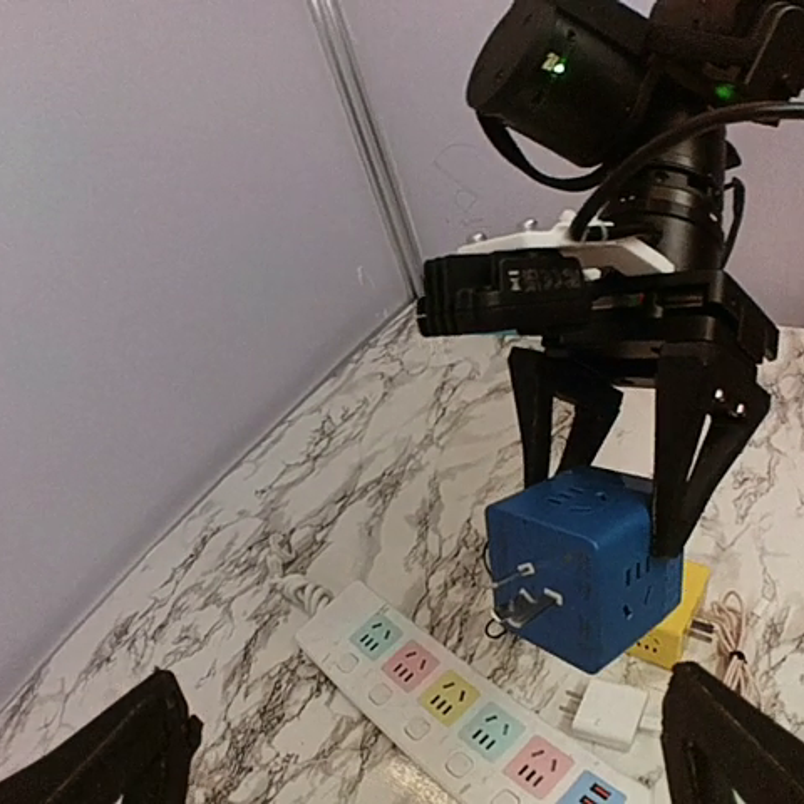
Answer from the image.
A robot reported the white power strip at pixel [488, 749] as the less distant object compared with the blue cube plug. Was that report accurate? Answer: no
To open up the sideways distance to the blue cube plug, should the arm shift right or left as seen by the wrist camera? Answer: left
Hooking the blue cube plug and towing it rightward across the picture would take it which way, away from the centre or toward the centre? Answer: away from the centre
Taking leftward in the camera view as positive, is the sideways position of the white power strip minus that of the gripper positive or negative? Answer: negative
